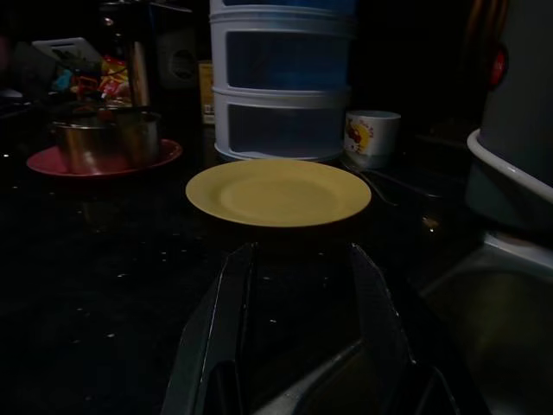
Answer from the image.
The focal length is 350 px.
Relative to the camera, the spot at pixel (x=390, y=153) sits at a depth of 0.537 meters.
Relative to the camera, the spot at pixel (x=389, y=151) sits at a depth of 0.531 meters.
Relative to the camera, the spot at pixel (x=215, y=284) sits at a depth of 0.086 meters.
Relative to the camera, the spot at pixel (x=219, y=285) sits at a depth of 0.085 meters.
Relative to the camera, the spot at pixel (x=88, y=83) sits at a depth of 1.004 meters.
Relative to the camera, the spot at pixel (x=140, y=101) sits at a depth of 0.758 meters.
